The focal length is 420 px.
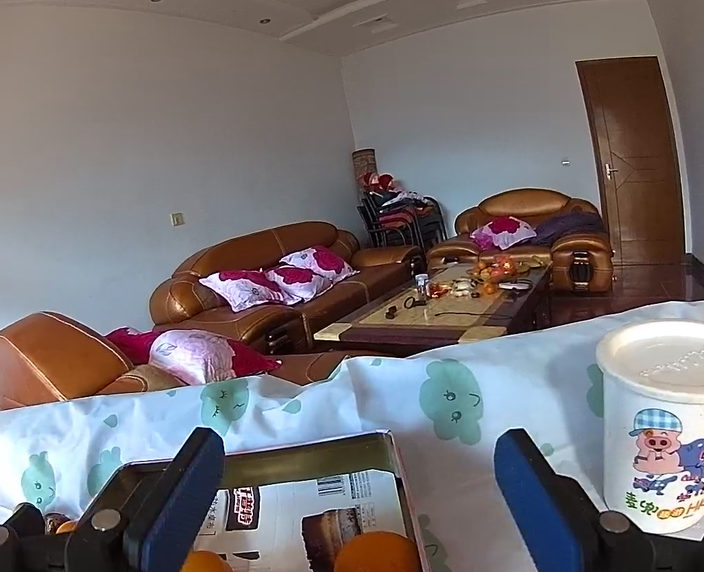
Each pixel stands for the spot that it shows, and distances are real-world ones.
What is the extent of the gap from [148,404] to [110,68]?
9.933ft

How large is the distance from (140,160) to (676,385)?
3.063 m

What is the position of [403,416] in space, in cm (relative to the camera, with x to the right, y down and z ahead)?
(3.6, 9.1, 28.3)

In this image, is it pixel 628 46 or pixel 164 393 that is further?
pixel 628 46

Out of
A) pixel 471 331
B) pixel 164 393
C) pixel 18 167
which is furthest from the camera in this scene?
pixel 18 167

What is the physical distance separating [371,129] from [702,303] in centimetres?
474.0

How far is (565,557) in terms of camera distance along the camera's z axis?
63 mm

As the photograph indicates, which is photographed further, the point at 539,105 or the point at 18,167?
the point at 539,105

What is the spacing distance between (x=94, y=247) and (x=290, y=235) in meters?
1.625

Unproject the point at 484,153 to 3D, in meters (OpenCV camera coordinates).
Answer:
(1.362, -1.397, 4.089)

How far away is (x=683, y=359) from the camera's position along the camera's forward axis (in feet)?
0.542

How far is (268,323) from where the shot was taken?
2197 mm

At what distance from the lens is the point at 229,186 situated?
3254mm

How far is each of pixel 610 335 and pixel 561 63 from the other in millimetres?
4460

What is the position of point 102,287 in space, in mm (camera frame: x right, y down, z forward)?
(-1565, -17, 2319)

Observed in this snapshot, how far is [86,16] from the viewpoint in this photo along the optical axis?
6.898ft

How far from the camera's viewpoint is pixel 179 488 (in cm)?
8.0

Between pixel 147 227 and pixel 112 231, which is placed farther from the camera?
pixel 147 227

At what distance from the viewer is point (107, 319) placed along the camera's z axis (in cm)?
232.8

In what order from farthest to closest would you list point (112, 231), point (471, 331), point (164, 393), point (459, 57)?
1. point (459, 57)
2. point (112, 231)
3. point (471, 331)
4. point (164, 393)

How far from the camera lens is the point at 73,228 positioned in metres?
2.159

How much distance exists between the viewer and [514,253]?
2.989 m

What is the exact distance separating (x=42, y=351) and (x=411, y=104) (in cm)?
429.8
